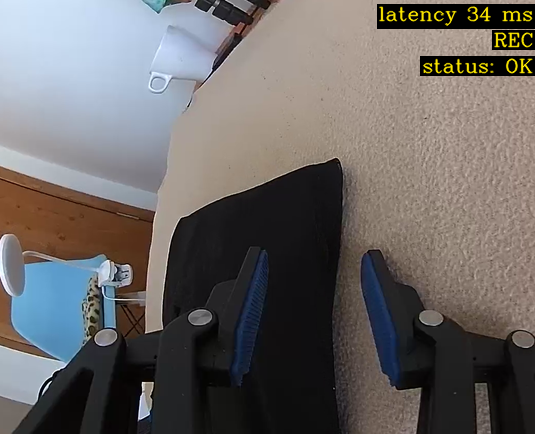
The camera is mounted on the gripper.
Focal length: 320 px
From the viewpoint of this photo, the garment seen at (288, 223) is 0.158 meters away.
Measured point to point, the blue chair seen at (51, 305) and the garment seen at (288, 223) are 1.058 meters apart.
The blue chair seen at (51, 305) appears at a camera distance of 0.853 meters.
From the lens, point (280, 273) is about 0.153 meters away.
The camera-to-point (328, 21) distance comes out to 0.179 meters.
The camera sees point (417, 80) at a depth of 0.110 meters.
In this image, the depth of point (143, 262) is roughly 1.549 meters.
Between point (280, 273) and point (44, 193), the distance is 1.573 meters.
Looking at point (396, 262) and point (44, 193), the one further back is point (44, 193).
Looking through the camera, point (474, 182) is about 0.085 meters away.
